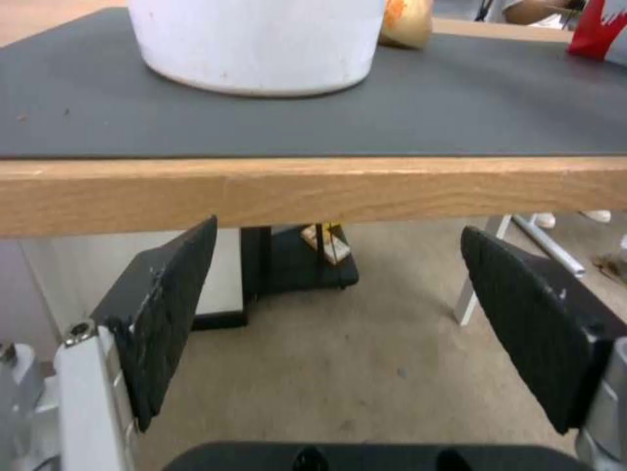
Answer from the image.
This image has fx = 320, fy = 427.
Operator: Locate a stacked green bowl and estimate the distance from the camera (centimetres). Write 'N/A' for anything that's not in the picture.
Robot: N/A
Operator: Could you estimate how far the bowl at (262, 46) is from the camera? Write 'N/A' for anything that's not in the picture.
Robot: 19.3 centimetres
